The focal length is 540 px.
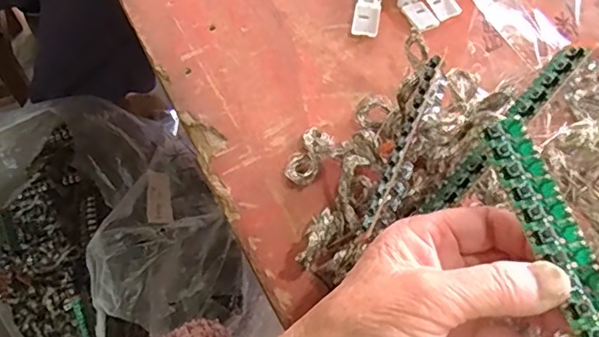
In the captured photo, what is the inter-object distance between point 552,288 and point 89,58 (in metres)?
0.770

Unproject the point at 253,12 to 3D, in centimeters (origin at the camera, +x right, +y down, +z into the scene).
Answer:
(-3.8, -12.7, 42.4)

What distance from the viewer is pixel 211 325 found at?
0.269 metres

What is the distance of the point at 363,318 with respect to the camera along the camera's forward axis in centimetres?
21.4

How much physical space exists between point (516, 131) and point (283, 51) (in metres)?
0.199

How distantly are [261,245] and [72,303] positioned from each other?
45.4 cm

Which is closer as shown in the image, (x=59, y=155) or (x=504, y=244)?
(x=504, y=244)

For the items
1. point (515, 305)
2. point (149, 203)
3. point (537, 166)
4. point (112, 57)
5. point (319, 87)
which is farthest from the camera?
point (112, 57)

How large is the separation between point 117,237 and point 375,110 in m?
0.363

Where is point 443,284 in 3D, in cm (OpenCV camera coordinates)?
(5.5, 4.4, 21.6)

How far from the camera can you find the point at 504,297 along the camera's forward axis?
0.218 metres

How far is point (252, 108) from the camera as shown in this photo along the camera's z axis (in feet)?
1.244

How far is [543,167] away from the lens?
249 millimetres

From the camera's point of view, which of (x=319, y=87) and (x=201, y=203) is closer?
(x=319, y=87)

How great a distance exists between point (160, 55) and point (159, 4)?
2.30 inches

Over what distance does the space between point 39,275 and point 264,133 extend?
1.699ft

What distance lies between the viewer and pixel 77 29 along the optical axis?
76.6cm

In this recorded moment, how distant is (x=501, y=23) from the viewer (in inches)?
15.90

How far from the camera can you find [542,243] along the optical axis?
23.6 centimetres

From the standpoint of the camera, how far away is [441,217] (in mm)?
261

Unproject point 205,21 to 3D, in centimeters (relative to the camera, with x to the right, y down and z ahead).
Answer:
(-7.6, -11.9, 42.1)

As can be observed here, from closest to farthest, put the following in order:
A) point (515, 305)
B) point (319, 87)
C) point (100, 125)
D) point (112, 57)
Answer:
1. point (515, 305)
2. point (319, 87)
3. point (100, 125)
4. point (112, 57)

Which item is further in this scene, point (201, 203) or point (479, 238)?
point (201, 203)
